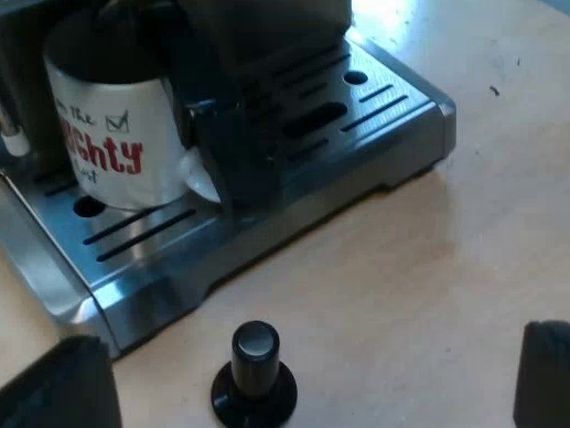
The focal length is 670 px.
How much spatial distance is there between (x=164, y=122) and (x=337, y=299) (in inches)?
6.47

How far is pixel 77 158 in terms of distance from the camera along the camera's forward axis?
0.385 m

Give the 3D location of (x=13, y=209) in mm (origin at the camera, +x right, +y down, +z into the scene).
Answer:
(-161, -3, 405)

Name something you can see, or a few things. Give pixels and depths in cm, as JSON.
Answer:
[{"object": "white mug", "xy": [119, 130], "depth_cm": 35.5}]

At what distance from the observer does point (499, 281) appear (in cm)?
45.7

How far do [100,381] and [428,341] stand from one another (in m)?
0.337

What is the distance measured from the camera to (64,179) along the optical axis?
41.8 centimetres

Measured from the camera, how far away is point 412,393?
1.305ft

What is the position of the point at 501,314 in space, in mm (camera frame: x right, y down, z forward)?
(142, 67, 438)

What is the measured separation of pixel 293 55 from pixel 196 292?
21.2 cm

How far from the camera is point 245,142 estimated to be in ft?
0.827

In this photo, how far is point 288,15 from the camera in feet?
1.639

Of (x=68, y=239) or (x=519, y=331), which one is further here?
(x=519, y=331)

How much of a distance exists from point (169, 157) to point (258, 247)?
84mm

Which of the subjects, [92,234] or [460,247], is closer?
[92,234]

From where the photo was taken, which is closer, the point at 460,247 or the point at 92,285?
the point at 92,285

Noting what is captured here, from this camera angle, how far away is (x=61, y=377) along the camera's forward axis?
0.098 metres

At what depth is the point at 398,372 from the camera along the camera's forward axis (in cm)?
40.6
